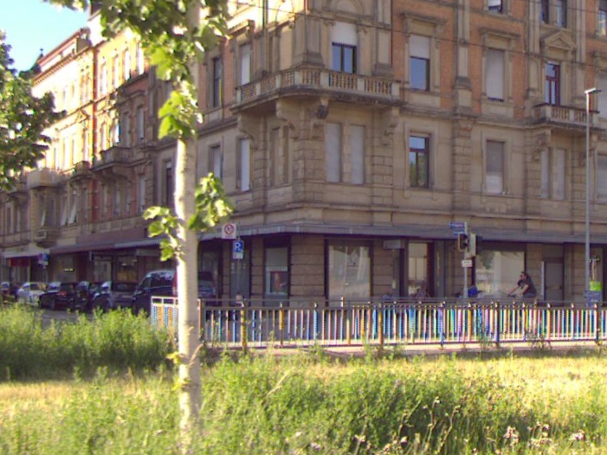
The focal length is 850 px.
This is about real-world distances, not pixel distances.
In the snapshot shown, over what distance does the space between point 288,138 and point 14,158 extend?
62.6 ft

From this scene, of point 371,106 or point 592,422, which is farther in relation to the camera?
point 371,106

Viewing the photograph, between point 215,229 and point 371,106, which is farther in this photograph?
point 371,106

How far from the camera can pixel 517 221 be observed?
3835 cm

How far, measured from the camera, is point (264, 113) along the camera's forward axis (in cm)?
3576

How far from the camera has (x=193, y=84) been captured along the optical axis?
15.0 feet

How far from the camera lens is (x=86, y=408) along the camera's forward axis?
6.61m

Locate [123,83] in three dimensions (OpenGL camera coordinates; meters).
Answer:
(-10.20, 7.86, -49.89)

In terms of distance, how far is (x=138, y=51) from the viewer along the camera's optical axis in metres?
4.82

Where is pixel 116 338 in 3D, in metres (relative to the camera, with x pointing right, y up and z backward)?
(-3.13, -1.80, -14.54)

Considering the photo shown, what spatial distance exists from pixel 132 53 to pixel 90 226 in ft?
167

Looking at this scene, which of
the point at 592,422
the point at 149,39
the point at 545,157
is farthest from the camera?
the point at 545,157

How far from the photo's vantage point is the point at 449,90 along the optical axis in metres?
36.6

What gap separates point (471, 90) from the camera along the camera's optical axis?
3740 centimetres

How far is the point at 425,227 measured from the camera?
3337 cm

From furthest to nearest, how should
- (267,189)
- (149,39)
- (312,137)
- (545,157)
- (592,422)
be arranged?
(545,157), (267,189), (312,137), (592,422), (149,39)

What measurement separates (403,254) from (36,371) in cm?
2405

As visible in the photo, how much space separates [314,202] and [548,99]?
12.4m

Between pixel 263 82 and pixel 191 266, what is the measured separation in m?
29.4

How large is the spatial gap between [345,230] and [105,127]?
78.3 ft

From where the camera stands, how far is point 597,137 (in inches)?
1616

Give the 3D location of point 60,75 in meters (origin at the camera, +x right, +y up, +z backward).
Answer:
(-16.63, 9.98, -60.42)

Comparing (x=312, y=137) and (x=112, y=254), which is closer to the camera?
(x=312, y=137)
